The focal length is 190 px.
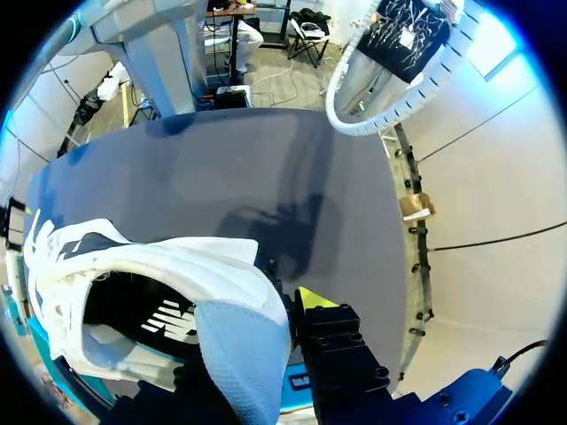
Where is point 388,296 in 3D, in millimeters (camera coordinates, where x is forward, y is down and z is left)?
(402, 208, -279)

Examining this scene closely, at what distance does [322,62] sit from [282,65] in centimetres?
55.6

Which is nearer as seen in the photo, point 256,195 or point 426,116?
point 256,195

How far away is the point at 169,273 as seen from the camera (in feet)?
0.208

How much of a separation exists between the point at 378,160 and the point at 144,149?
64.9cm

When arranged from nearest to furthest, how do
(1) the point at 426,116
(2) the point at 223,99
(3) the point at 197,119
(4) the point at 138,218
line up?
(4) the point at 138,218 < (3) the point at 197,119 < (2) the point at 223,99 < (1) the point at 426,116

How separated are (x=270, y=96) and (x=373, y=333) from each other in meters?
1.717

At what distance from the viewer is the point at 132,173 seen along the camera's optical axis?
0.353m

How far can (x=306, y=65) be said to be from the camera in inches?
61.90

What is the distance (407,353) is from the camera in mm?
1123

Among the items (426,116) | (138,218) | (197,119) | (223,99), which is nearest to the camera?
(138,218)

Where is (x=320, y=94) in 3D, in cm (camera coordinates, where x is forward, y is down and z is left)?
(149.0, -117.1, -36.6)

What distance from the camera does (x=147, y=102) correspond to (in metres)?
0.812

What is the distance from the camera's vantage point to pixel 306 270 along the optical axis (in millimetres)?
382

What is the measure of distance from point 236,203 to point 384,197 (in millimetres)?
381

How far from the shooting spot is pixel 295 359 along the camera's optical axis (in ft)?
1.098

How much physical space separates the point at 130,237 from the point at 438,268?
1.854 m

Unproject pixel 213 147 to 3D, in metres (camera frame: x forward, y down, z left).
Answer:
(0.400, -0.163, 0.160)

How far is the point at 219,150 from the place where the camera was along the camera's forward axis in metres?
0.402

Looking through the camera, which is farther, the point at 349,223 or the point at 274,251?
the point at 349,223

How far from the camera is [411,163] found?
146.1 cm

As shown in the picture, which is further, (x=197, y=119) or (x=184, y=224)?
(x=197, y=119)

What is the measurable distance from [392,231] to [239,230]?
1.279 ft
